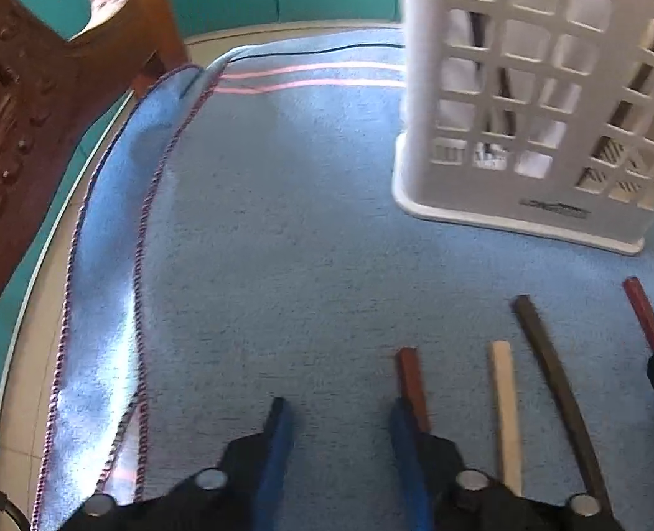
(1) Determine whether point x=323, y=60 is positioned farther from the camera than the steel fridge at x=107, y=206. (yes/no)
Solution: Not visible
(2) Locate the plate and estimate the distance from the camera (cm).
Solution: Not in the image
